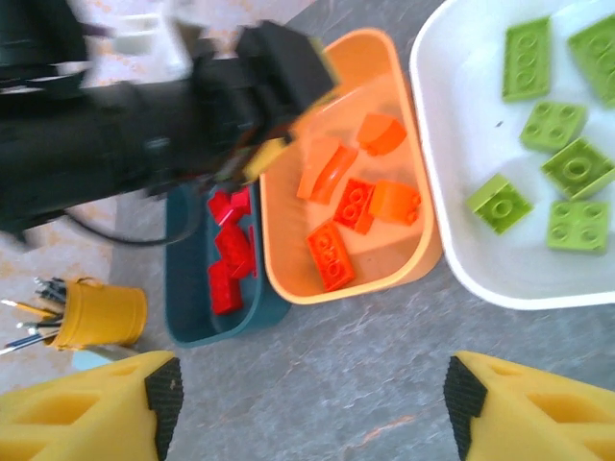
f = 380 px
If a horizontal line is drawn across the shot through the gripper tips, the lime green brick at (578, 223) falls above it.
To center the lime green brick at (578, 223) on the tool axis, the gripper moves 17.4 cm to the right and 3.2 cm down.
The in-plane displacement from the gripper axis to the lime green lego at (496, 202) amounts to 13.5 cm to the right and 3.1 cm down.
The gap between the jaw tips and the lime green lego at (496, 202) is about 23.2 cm.
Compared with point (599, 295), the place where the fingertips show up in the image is lower.
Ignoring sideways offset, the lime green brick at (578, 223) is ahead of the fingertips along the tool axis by 15.2 cm.
